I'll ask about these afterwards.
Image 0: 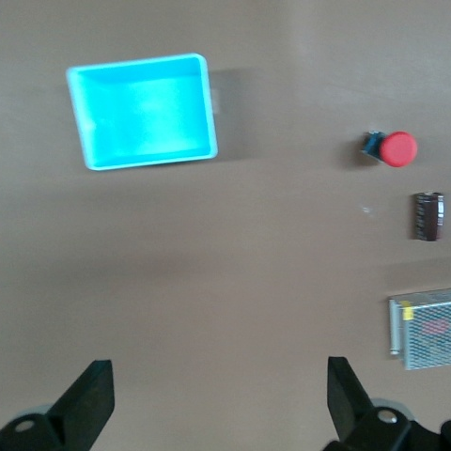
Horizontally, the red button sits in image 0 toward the right.
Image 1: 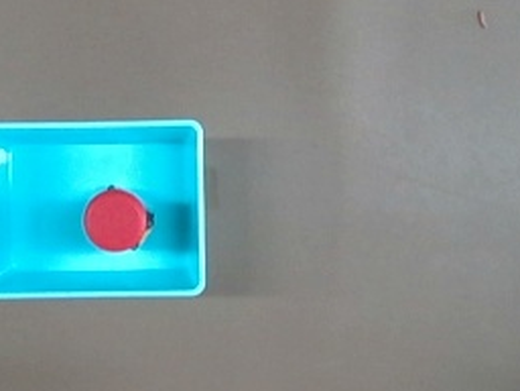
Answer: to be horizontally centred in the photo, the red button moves right.
